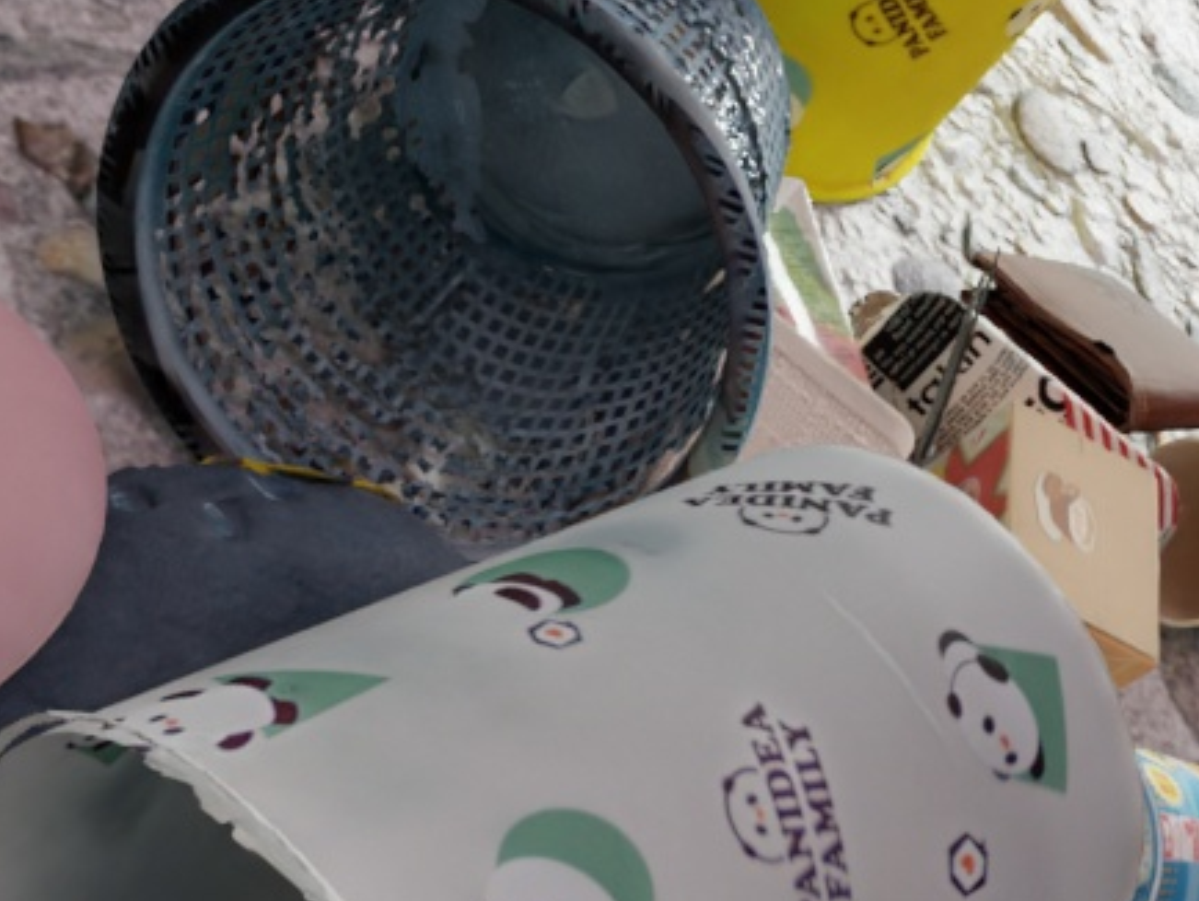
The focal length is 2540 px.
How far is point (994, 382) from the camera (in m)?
1.035
